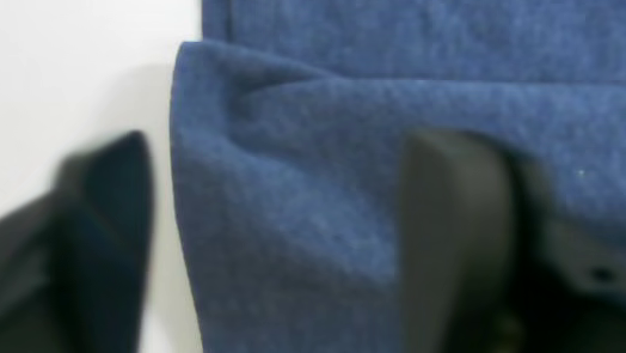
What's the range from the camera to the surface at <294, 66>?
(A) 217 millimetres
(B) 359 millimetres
(A)

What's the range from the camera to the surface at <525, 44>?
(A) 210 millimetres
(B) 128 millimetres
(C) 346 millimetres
(A)

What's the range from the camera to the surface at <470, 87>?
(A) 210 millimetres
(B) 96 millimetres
(A)

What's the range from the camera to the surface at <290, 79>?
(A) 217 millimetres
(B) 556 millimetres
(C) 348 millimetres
(A)

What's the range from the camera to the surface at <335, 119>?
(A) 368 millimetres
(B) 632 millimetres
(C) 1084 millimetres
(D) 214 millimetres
(D)

